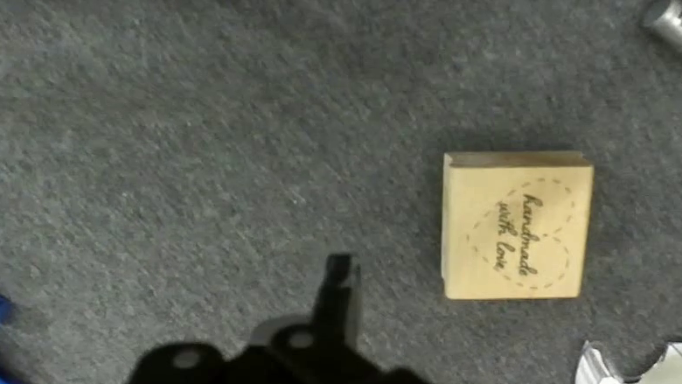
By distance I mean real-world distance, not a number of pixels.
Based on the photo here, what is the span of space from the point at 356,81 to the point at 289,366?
0.141 metres

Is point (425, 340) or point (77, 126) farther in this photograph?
point (425, 340)

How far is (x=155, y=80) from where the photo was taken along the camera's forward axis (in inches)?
9.41

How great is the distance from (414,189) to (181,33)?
100 millimetres

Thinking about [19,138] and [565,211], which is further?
[19,138]

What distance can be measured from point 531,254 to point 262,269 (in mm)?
108

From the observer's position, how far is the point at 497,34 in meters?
0.223

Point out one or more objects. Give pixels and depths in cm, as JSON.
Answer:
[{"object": "gray cloth", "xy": [234, 129], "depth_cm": 24.4}, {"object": "brown block", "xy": [519, 235], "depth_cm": 22.2}]

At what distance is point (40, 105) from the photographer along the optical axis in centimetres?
24.6

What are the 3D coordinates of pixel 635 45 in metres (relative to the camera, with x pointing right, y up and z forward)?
(0.105, 0.053, 0.221)

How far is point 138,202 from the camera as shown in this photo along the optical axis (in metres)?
0.257

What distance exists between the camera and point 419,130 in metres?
0.238

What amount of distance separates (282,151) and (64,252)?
97 millimetres

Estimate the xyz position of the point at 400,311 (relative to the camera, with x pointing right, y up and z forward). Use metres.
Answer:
(0.025, -0.050, 0.267)

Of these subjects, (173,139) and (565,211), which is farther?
(173,139)

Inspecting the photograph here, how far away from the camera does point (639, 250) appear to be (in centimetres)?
24.7

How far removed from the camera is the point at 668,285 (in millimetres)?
252

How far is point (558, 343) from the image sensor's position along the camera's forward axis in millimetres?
267
